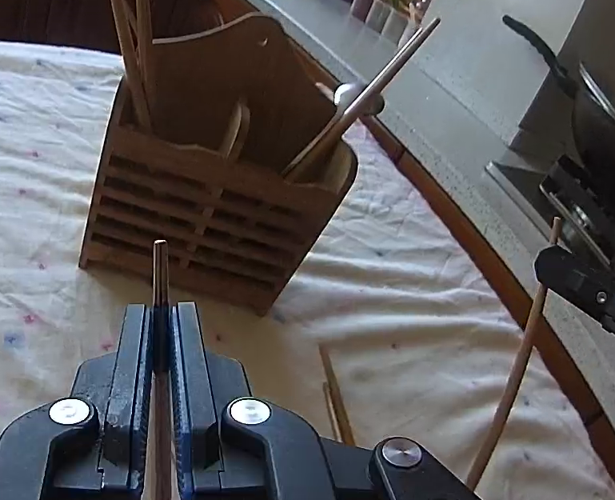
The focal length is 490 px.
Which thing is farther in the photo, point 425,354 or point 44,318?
point 425,354

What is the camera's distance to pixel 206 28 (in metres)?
1.098

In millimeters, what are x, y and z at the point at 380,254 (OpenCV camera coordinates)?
(73, 5, 488)

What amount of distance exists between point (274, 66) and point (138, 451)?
0.883ft

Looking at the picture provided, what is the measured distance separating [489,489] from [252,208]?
281 mm

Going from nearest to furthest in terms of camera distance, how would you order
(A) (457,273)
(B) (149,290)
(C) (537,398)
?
(B) (149,290), (C) (537,398), (A) (457,273)

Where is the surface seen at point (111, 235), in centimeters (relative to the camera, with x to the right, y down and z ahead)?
(-12.1, -0.8, 29.0)

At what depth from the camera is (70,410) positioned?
0.236 ft

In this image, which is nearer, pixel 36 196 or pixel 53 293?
pixel 53 293

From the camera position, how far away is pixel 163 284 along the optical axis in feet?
0.417

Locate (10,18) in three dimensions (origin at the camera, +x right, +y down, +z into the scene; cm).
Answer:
(-73.9, -60.3, 100.2)

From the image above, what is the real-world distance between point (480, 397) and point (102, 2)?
1.258 meters

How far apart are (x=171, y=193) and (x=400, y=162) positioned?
0.477 metres

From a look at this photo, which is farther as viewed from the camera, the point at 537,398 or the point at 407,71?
the point at 407,71

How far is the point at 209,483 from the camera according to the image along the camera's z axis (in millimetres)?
66

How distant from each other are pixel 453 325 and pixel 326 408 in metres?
0.184

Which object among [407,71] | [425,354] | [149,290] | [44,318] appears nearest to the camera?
[44,318]

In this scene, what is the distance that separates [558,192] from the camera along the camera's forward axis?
719mm

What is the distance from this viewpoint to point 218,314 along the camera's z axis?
0.336m

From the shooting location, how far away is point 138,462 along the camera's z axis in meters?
0.070

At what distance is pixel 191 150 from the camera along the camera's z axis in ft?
0.847

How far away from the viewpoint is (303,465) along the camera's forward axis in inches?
2.71

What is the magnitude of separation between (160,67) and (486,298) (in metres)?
0.418
